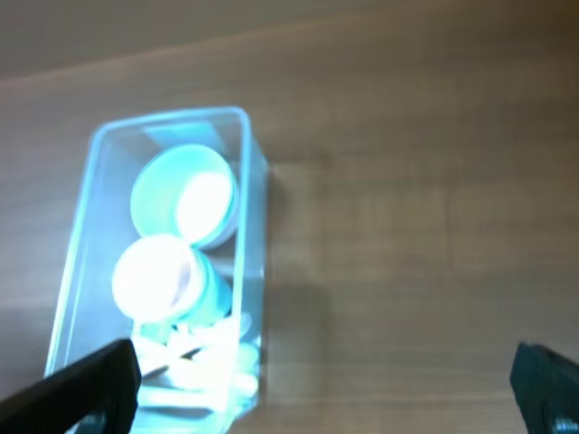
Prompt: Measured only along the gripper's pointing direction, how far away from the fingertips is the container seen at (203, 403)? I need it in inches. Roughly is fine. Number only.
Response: 9

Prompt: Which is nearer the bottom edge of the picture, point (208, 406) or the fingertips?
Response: point (208, 406)

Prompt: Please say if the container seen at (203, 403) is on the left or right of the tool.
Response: left

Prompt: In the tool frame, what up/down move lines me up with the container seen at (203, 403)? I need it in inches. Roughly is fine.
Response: 11 down

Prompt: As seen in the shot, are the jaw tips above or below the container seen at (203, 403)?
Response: above

